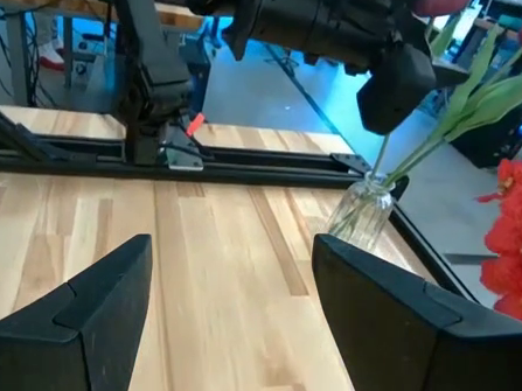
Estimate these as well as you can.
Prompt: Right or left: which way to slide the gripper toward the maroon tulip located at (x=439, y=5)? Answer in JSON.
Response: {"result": "right"}

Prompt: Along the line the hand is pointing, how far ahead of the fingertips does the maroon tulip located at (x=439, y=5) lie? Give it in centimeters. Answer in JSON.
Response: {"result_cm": 23.1}

